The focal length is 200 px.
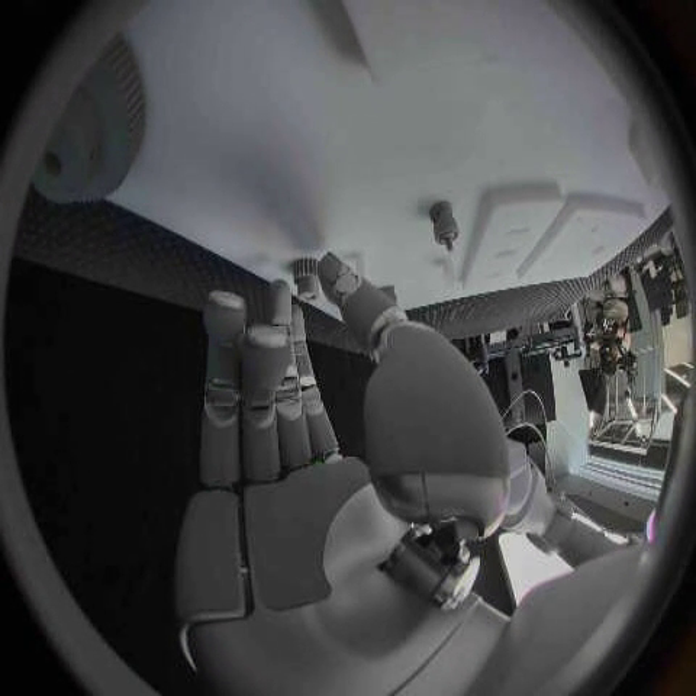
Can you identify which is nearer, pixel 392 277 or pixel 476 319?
pixel 392 277

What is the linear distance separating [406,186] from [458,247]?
0.235 feet

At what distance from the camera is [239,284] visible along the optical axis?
15.5 centimetres

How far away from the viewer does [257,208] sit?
0.084m

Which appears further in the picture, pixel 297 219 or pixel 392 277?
pixel 392 277

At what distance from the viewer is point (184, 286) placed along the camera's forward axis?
13.7cm

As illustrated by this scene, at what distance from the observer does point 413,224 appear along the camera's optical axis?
0.104 metres

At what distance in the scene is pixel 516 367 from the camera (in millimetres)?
768

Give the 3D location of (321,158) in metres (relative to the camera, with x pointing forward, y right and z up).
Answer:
(0.065, -0.009, 0.061)

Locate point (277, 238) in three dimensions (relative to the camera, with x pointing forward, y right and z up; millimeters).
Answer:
(108, -39, 53)

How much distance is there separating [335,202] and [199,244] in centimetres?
8.6

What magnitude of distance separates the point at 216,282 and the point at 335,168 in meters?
0.129

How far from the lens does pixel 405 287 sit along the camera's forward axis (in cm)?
19.1

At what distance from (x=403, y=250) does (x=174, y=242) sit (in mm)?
155

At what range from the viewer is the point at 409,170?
2.79 inches

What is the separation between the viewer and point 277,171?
0.222 feet

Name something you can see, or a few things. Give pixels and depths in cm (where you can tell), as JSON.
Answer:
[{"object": "task board", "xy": [290, 118]}, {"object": "small peg", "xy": [305, 274], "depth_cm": 12.9}]

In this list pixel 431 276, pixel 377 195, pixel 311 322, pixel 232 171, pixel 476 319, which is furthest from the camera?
pixel 476 319
